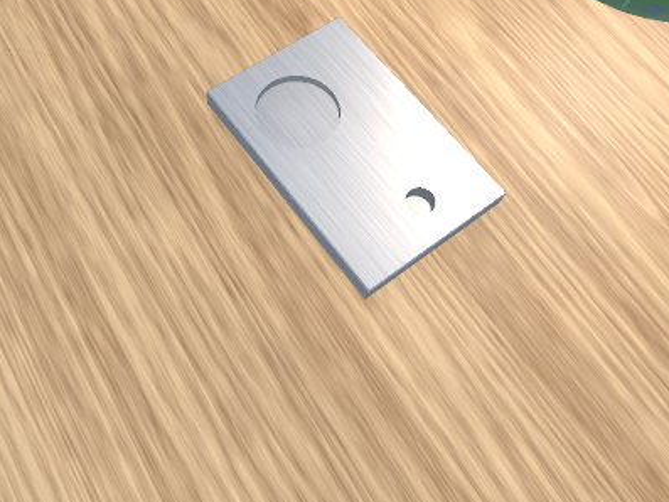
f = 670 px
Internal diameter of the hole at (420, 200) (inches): 0.4
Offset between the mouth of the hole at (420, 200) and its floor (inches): 0.3
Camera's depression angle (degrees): 67
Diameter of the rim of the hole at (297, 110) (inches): 1.3
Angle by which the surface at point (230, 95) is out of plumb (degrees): 90
